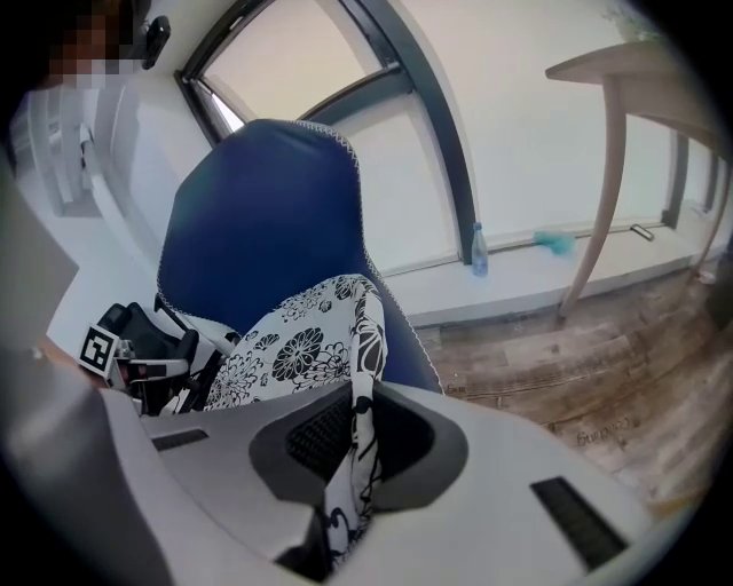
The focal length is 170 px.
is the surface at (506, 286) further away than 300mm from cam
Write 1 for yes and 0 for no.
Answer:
1
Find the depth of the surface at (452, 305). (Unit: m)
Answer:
Somewhere near 0.639m.
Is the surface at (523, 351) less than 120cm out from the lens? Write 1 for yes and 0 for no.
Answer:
1
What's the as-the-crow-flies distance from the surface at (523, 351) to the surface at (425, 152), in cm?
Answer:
About 84.7cm.
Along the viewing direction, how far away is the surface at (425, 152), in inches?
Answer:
It's about 21.4in away.
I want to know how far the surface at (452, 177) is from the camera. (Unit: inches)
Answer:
Close to 21.0in.
